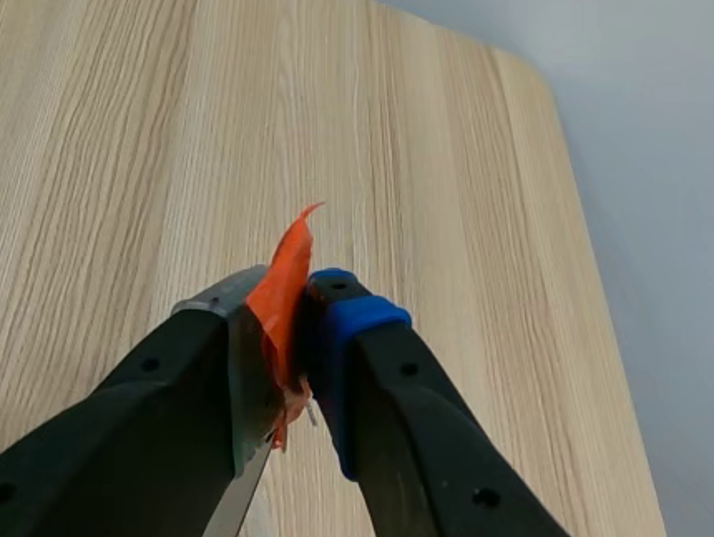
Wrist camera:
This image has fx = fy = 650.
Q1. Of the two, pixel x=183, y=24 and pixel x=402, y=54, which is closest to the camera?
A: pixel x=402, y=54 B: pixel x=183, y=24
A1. B

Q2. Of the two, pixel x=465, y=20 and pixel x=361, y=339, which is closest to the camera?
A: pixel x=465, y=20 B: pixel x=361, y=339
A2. B

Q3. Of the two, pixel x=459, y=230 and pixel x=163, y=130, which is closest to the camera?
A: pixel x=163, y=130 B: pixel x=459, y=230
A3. A

